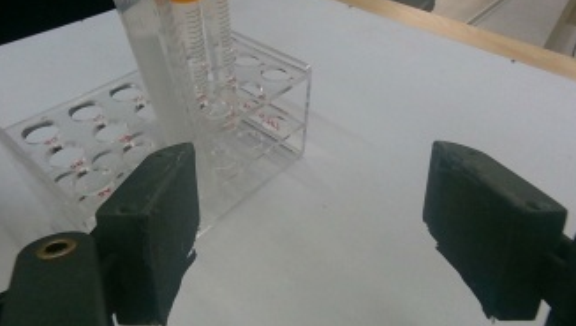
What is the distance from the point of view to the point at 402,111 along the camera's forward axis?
0.327m

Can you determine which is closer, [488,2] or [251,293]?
[251,293]

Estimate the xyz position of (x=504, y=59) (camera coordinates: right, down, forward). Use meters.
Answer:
(0.223, -0.107, 0.397)

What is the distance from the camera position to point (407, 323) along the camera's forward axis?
195 mm

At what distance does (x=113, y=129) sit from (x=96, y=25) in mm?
295

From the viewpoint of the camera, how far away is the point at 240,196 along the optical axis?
252 millimetres

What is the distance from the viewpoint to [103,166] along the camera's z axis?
0.175 metres

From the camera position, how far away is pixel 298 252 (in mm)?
224

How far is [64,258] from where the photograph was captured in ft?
0.211

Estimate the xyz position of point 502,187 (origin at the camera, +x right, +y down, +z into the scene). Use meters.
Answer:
(0.043, 0.005, 0.077)

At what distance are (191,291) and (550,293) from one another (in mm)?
174

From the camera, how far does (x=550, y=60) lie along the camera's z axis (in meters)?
0.436

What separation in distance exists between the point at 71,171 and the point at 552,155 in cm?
32.3

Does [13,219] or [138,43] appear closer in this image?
[138,43]

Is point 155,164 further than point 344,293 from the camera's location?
No

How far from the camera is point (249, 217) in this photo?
241mm

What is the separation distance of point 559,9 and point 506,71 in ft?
8.154

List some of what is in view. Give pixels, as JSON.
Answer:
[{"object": "clear rack", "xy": [131, 138]}]
